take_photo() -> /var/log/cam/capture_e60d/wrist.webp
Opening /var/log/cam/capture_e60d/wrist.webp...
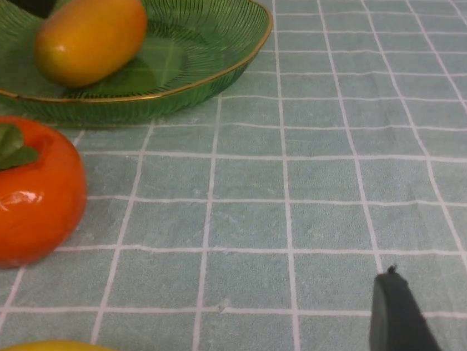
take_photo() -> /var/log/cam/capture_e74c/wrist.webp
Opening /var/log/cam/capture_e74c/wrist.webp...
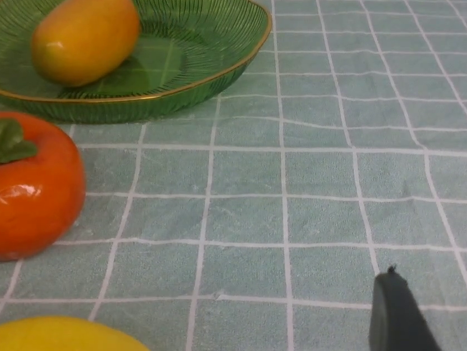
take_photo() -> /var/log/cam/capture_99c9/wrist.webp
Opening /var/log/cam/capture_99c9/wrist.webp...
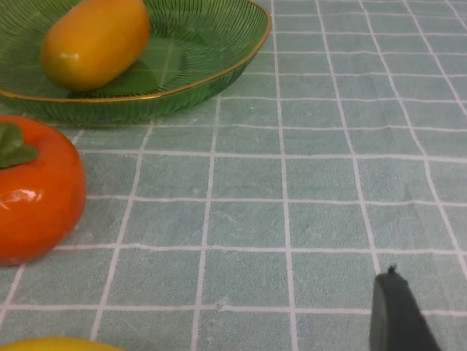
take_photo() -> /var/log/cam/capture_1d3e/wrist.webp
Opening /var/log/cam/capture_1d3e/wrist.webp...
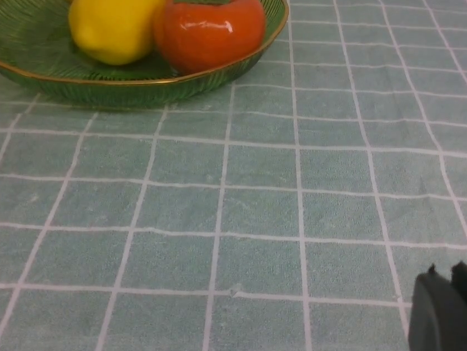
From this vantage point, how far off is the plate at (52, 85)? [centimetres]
about 34.0 cm
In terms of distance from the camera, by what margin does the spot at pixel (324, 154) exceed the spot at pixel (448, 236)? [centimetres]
about 5.4 cm
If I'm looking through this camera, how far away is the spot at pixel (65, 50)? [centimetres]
about 43.3 cm
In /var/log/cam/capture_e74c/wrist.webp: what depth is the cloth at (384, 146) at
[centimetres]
about 35.7 cm
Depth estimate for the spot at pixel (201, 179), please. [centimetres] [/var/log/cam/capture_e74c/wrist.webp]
about 32.9 cm
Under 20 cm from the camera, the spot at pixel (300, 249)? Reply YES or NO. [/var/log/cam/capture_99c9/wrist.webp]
NO
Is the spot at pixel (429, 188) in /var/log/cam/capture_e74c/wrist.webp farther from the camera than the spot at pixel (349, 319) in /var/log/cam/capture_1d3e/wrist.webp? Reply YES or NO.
YES
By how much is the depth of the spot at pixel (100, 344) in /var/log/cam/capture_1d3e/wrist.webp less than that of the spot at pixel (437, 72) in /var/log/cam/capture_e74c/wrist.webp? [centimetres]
20.5 cm
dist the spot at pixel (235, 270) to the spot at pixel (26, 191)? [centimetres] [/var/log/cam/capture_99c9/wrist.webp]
about 11.3 cm
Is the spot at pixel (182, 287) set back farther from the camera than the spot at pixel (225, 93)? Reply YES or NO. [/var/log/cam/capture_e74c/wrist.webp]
NO
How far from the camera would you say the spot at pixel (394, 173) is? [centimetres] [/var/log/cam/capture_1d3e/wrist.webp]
about 32.9 cm
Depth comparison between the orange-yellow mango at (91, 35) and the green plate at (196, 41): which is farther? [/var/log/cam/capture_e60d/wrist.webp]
the green plate
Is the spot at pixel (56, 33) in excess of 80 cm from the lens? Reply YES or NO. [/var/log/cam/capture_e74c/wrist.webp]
NO
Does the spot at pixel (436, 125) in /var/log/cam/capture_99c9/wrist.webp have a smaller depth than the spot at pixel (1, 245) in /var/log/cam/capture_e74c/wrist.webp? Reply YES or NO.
NO
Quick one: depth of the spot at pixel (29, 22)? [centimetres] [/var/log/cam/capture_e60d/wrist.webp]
about 46.1 cm
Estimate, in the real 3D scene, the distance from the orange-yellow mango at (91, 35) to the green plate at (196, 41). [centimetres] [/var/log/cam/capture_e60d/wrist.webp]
about 12.7 cm
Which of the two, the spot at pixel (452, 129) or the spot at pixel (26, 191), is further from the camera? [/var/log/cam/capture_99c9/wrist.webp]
the spot at pixel (452, 129)
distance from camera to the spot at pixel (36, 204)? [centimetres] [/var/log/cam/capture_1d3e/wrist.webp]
about 30.1 cm
